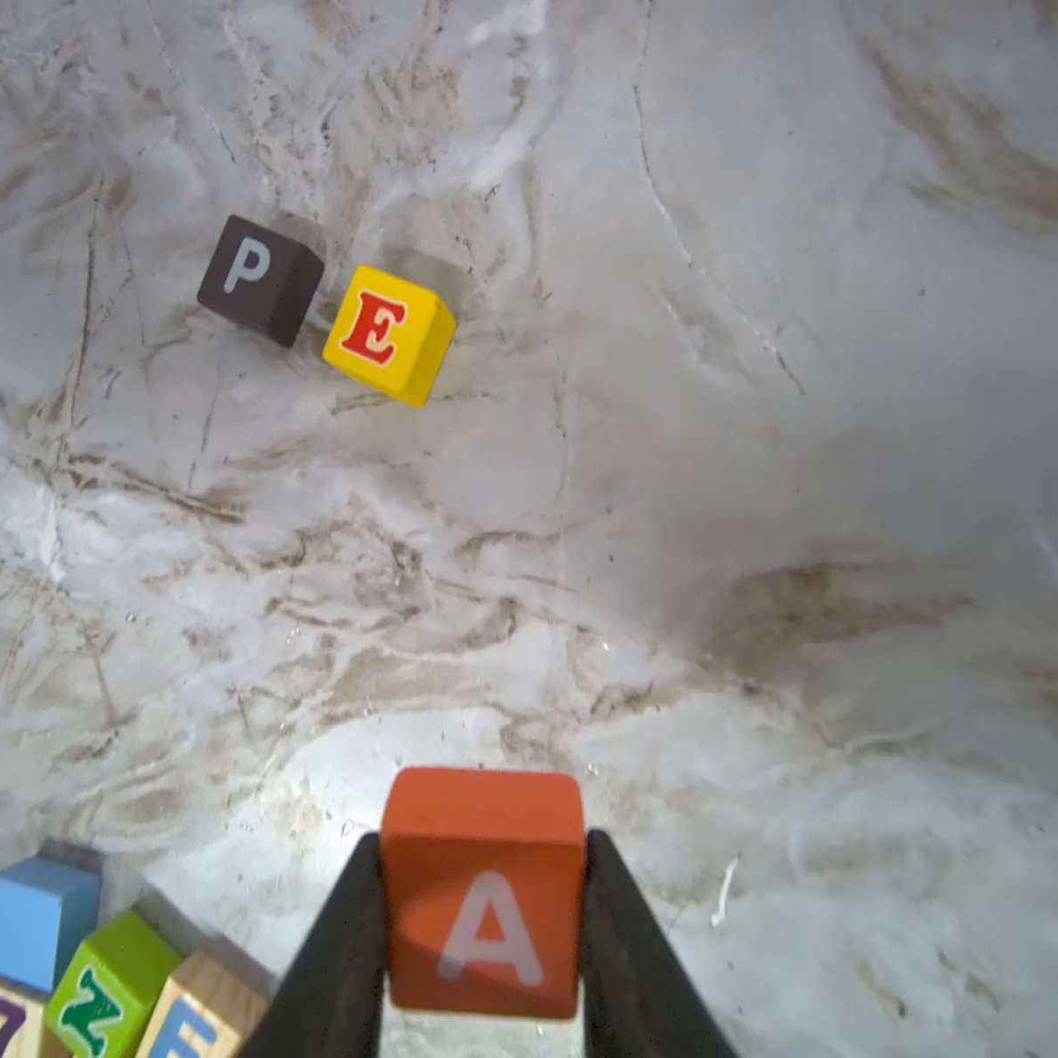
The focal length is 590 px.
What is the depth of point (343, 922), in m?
0.074
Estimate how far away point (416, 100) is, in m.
0.195
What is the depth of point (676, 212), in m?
0.173
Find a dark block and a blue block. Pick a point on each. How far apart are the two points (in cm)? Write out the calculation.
Dark block: pixel (264, 270), depth ≈ 18.8 cm
Blue block: pixel (41, 916), depth ≈ 19.2 cm
Difference across the image ≈ 20.7 cm
Depth difference = 19.2 − 18.8 = 0.4 cm
Straight-line distance = √(difference across the image² + depth difference²) = √(20.7² + 0.4²) = 20.7 cm
